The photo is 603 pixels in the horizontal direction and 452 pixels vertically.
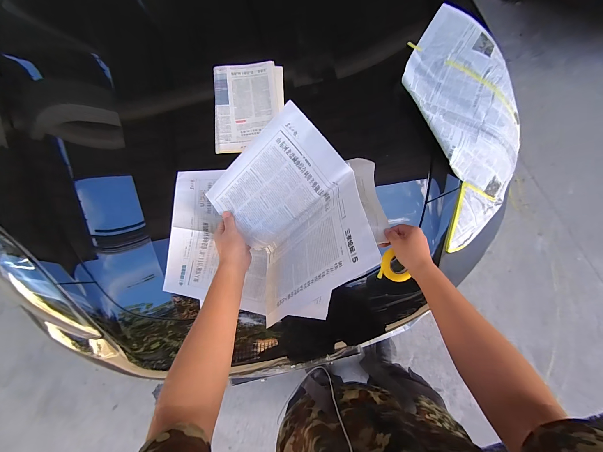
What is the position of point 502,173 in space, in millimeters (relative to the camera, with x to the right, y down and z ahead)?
(604, -159, 779)

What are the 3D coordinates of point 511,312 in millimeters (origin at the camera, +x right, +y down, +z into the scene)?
(1046, 428, 1291)

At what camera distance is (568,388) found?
118.5 cm

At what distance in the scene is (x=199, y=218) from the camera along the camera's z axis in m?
0.615

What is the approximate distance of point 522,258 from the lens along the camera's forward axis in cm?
134.9

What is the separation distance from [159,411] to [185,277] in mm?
339

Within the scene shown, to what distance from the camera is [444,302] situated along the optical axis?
438mm

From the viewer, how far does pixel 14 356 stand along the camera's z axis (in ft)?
4.242

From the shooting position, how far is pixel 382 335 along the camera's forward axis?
0.982 meters

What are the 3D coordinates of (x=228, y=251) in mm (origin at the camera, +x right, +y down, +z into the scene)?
(-139, 49, 495)

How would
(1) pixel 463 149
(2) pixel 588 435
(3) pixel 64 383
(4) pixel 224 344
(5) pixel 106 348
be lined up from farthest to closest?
(3) pixel 64 383, (5) pixel 106 348, (1) pixel 463 149, (4) pixel 224 344, (2) pixel 588 435

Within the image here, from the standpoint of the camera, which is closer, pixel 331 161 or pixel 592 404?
pixel 331 161

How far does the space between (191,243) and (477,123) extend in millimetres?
841

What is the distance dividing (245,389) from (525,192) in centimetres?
183.7

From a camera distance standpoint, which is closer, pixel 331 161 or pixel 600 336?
pixel 331 161

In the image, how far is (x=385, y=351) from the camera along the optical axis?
1.254 meters

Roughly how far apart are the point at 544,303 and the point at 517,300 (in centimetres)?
12.1

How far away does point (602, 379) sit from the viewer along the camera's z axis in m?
1.182

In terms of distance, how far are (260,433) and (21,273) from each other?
1.131 m

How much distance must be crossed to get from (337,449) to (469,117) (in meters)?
0.851

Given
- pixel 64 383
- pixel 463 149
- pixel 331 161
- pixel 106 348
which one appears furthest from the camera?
pixel 64 383

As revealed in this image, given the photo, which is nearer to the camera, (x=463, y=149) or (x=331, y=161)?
(x=331, y=161)

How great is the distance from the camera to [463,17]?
802 mm
